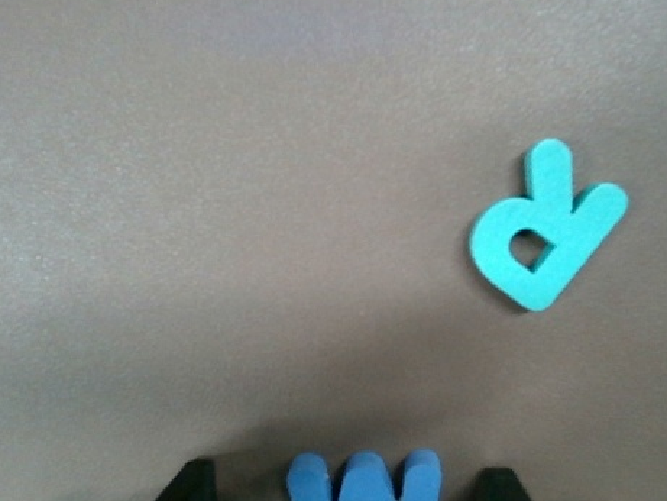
(1) Tell me the distance between the camera and point (644, 99).
Solution: 4.9 inches
(2) What's the z-distance of point (113, 217) from the camera?
Solution: 5.6 inches
(3) What's the depth to point (62, 420)?
Solution: 5.9 inches
